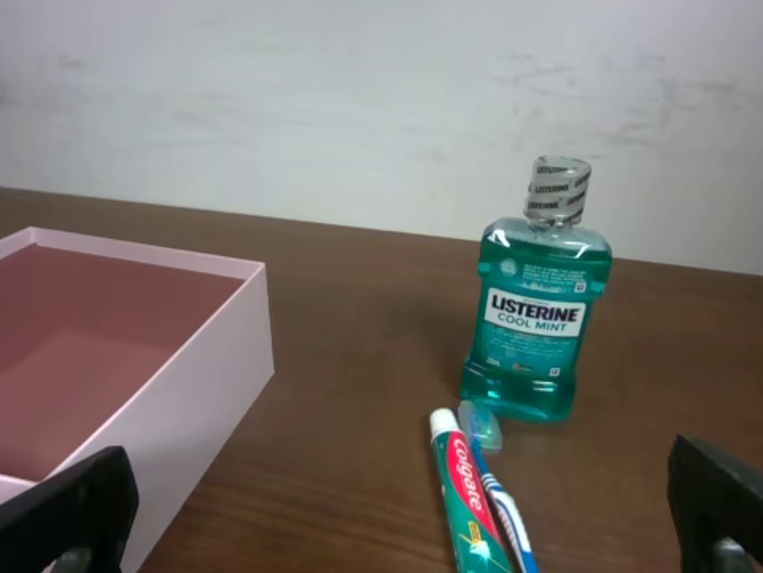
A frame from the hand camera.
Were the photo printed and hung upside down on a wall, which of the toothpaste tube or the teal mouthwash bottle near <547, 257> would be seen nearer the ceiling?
the toothpaste tube
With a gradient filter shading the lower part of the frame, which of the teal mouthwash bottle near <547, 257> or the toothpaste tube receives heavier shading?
the toothpaste tube
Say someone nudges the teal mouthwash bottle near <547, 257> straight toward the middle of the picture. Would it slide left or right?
left
